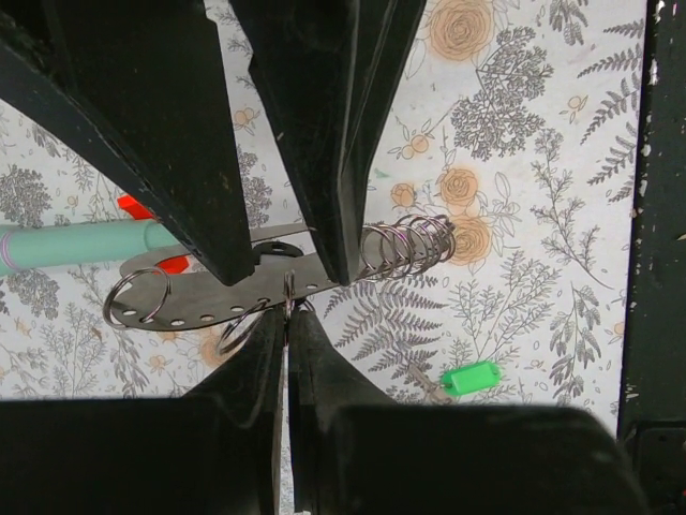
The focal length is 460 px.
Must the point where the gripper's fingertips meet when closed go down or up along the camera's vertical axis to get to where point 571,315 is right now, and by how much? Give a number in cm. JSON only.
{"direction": "down", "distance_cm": 2.5}

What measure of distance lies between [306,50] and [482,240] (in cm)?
30.7

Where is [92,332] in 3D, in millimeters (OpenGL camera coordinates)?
(-249, -74, -434)

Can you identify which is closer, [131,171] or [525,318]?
[131,171]

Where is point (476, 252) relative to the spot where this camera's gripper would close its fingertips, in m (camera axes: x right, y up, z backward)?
(0.117, 0.024, -0.214)

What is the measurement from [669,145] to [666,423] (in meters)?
0.222

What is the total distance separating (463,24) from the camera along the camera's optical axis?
12.25 inches

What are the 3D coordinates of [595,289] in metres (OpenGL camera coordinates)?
(0.187, -0.024, -0.361)

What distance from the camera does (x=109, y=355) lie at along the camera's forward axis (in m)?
0.441

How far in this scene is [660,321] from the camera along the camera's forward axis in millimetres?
363

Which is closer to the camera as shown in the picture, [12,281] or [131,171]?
[131,171]

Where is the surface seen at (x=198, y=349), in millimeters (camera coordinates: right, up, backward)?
(-137, -87, -424)

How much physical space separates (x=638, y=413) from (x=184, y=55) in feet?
1.424

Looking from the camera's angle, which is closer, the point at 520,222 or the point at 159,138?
the point at 159,138

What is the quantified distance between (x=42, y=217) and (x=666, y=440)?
1.859 feet

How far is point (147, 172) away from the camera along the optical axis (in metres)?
0.093

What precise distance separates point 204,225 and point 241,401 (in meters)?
0.053

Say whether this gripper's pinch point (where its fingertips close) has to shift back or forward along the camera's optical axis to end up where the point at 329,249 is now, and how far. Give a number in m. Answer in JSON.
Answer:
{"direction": "back", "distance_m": 0.037}

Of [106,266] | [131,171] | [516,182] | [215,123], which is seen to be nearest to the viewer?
[131,171]

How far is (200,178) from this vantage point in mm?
110

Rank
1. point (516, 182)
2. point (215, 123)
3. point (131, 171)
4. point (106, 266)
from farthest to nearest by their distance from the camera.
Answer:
point (106, 266) > point (516, 182) > point (215, 123) > point (131, 171)

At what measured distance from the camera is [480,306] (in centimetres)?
37.7

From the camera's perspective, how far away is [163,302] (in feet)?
0.446

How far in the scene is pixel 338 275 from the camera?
0.119 metres

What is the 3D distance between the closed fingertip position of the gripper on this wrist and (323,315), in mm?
250

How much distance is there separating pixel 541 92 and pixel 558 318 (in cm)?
16.9

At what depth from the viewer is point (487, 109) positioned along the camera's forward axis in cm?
32.7
